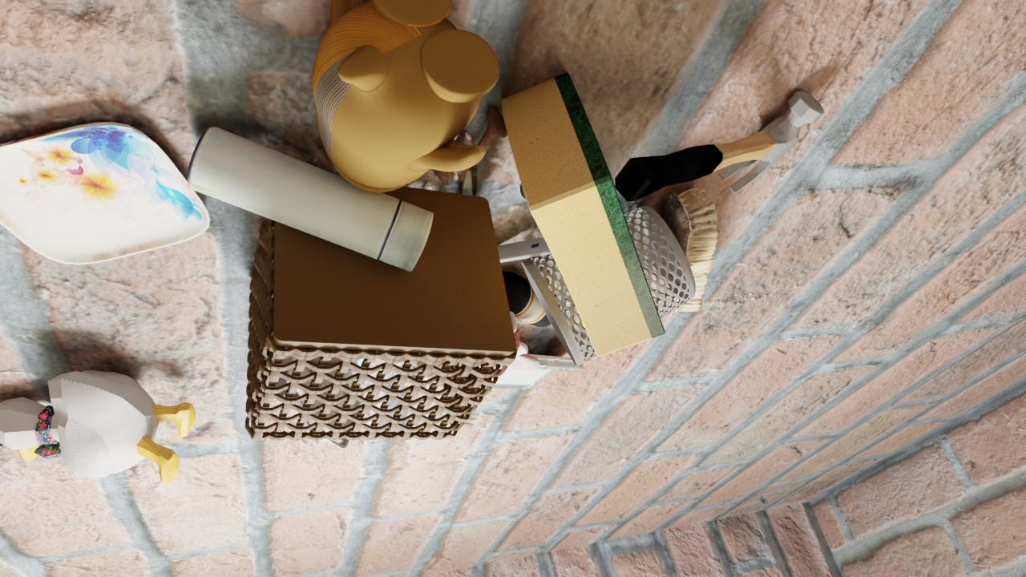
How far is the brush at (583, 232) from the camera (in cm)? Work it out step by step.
Edges: (527, 87), (631, 345)
Actual span across the line of sight: about 29.0 cm
Span in the image = sqrt((631 - 527)^2 + (345 - 87)^2) = 278 px
Focal length: about 740 px
Depth = focal length * actual span / span in the image = 740 * 29.0 / 278 = 77.2 cm
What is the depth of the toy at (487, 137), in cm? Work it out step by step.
Edges: (502, 115), (443, 183)
Actual span across the line of sight: about 9.7 cm
Span in the image = sqrt((502 - 443)^2 + (183 - 115)^2) = 90 px
Depth = focal length * actual span / span in the image = 740 * 9.7 / 90 = 79.8 cm
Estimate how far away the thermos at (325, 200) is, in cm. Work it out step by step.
Edges: (194, 152), (426, 244)
Actual span across the line of sight: about 24.7 cm
Span in the image = sqrt((426 - 194)^2 + (244 - 152)^2) = 250 px
Depth = focal length * actual span / span in the image = 740 * 24.7 / 250 = 73.1 cm
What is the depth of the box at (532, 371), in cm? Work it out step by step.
Edges: (495, 386), (580, 367)
Actual span across the line of sight: about 15.5 cm
Span in the image = sqrt((580 - 495)^2 + (386 - 367)^2) = 87 px
Depth = focal length * actual span / span in the image = 740 * 15.5 / 87 = 131.8 cm
